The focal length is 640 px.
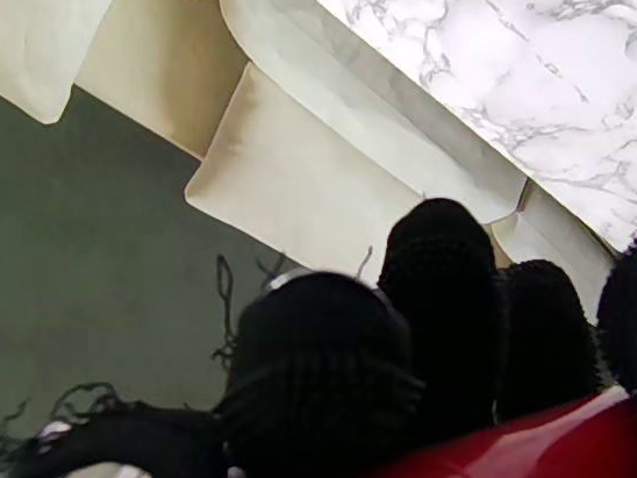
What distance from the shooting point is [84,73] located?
572 millimetres

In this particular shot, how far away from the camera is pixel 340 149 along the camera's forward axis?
2.347ft

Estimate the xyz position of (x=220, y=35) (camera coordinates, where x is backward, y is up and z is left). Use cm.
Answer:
(-63.6, 18.6, 8.7)

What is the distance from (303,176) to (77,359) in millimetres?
283

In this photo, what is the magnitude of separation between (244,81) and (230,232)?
146 millimetres

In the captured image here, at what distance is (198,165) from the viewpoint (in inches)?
25.19

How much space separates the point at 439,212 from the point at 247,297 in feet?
1.917

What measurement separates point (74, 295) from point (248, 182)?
7.60 inches

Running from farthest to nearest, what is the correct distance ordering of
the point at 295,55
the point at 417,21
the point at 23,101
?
1. the point at 295,55
2. the point at 23,101
3. the point at 417,21

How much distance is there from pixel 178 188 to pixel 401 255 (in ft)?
1.769

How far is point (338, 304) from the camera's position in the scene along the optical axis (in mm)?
81

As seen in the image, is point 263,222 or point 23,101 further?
point 263,222

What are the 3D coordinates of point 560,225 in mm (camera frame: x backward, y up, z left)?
(-856, 20, -339)

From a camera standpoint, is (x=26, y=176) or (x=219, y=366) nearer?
(x=26, y=176)

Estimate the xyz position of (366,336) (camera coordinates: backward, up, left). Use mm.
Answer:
(-77, -12, -6)

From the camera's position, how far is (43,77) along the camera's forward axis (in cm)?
55.4

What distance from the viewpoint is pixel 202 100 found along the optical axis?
0.633 meters

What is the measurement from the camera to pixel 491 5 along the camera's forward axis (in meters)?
0.406

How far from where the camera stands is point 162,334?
0.635 meters

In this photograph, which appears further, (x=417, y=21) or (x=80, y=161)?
(x=80, y=161)

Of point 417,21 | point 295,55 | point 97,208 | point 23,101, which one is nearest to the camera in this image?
point 417,21

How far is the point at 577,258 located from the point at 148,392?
0.611m

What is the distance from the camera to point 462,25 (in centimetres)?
44.5
